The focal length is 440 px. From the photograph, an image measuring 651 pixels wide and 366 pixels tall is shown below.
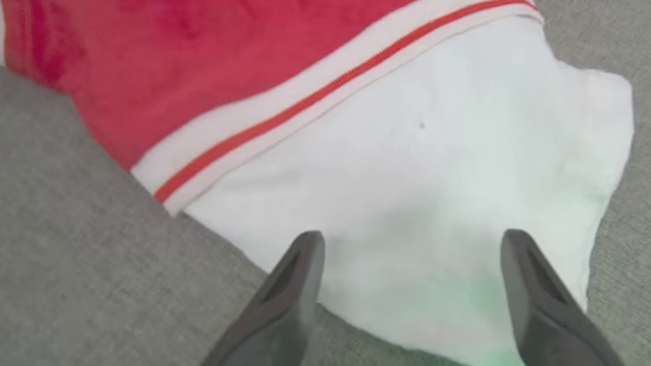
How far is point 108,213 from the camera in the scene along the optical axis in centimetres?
14.4

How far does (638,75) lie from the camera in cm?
17.6

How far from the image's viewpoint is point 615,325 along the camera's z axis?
0.132m

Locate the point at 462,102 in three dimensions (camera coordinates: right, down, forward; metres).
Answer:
(0.045, -0.026, 0.137)

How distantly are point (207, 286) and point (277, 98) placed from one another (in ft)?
0.198

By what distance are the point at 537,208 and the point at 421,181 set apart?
0.039 m

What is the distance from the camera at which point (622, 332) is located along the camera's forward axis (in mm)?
131

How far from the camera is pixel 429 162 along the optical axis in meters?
0.132

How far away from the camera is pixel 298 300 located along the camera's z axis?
86mm

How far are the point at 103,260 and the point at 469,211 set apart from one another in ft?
0.359

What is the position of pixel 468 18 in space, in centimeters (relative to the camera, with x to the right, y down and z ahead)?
(4.9, -5.7, 14.4)

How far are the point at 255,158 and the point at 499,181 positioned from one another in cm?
7.5

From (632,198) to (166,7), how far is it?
180 mm

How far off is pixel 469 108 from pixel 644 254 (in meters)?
0.085

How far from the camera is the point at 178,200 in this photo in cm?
13.6

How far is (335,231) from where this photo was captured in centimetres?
13.1

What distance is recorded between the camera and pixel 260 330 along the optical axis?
0.080 metres

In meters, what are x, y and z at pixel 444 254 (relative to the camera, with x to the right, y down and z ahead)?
(0.036, 0.022, 0.128)
